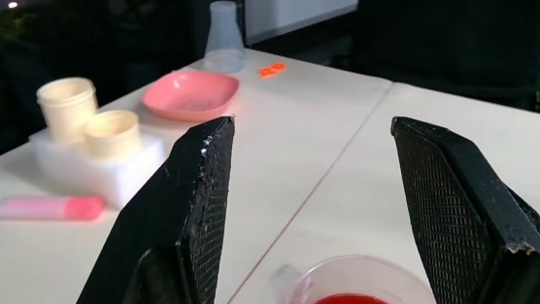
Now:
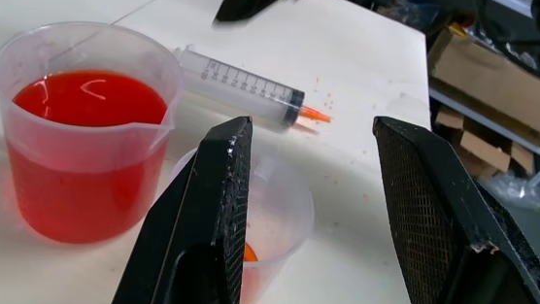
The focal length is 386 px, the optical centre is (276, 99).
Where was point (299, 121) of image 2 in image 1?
hidden
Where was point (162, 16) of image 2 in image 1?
[354, 176]
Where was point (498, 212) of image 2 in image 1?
on the gripper
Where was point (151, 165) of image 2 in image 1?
out of view
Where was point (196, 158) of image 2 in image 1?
on the gripper
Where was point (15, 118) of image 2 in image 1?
out of view
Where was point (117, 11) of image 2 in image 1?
[313, 178]
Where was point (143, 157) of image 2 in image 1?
out of view
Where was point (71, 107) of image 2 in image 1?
out of view
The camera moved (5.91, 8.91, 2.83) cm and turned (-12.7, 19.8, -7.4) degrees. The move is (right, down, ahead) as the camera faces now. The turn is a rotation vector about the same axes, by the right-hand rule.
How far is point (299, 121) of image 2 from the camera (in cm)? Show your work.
Match in image 1: hidden, so can't triangulate
Depth by eye ≈ 39.6 cm
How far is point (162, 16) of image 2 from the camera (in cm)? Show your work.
Match in image 1: (354, 176)
Lens distortion: small
With the camera's turn undone = (354, 176) rotated by (12.7, -19.8, 7.4) degrees = (214, 89)
Parallax in y = 89 − 16 = 73 px
Pixels from centre = 89 − 99 = -10 px
Depth = (focal length × move down − pixels from centre × move ahead) ÷ parallax = (386 × 8.91 − (-10) × 2.83) ÷ 73 = (3439.26 − (-28.3)) ÷ 73 = 3467.56 ÷ 73 = 47.5 cm
